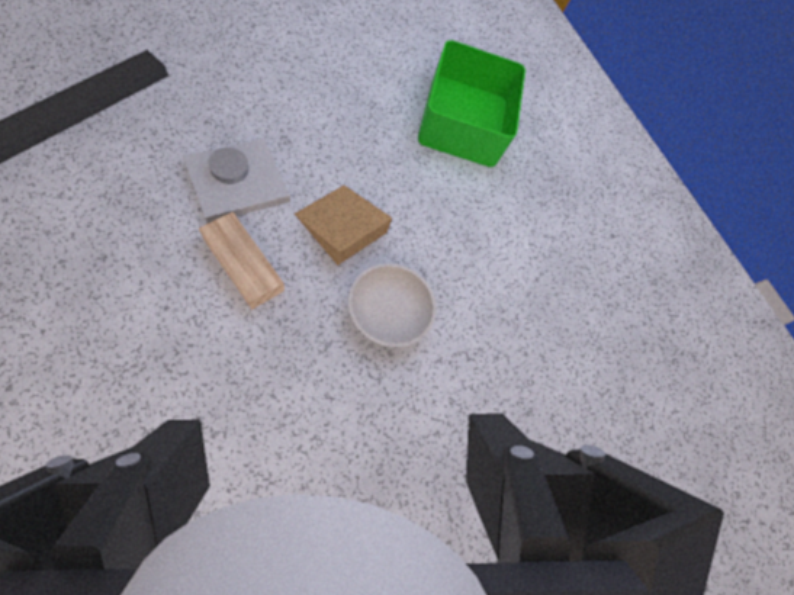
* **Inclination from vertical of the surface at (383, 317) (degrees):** 90
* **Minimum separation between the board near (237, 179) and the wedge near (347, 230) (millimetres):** 13
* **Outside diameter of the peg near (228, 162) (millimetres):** 36
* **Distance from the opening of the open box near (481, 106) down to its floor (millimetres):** 42
